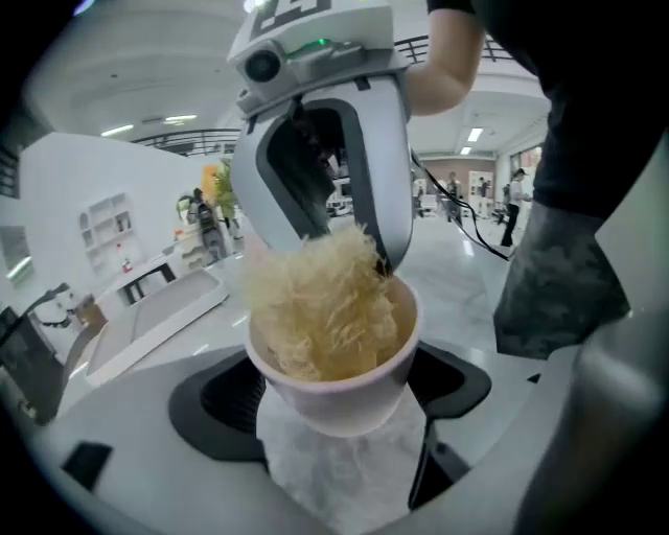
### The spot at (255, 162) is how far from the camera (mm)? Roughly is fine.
The camera is 83 millimeters from the spot at (255, 162).

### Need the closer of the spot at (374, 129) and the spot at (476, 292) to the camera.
Pretty sure it's the spot at (374, 129).

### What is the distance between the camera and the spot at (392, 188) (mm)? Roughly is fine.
The spot at (392, 188) sits about 62 millimeters away.

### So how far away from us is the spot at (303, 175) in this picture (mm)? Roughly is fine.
The depth is 101 millimeters.

